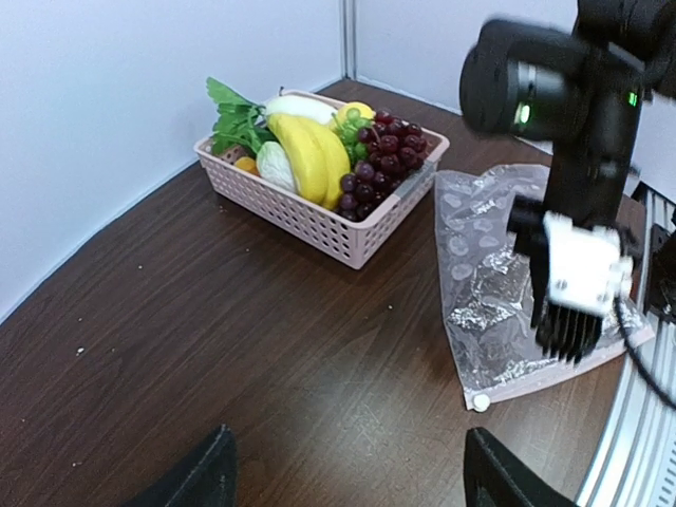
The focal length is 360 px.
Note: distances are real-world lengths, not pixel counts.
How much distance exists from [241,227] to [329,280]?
0.489ft

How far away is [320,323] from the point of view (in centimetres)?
37.0

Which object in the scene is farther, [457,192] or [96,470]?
[457,192]

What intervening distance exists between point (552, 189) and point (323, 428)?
27.4 cm

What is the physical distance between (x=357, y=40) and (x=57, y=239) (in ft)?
2.46

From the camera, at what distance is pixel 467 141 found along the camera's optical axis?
0.58 m

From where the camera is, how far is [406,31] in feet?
2.10

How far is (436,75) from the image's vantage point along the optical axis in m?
0.68

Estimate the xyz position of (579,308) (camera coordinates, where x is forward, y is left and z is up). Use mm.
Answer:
(151, -116, -22)

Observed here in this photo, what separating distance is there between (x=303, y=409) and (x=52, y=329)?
365mm

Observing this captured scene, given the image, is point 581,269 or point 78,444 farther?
point 78,444

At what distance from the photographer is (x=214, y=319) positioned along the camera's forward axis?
1.229ft

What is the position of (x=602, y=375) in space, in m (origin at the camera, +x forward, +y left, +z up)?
(0.312, -0.284, -0.124)

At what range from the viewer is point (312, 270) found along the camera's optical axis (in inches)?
16.26

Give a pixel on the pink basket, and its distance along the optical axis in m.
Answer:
[316, 217], 0.375 m

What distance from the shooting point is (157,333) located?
0.36m

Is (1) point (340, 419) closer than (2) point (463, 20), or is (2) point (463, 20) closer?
(1) point (340, 419)

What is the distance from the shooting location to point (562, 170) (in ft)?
0.67
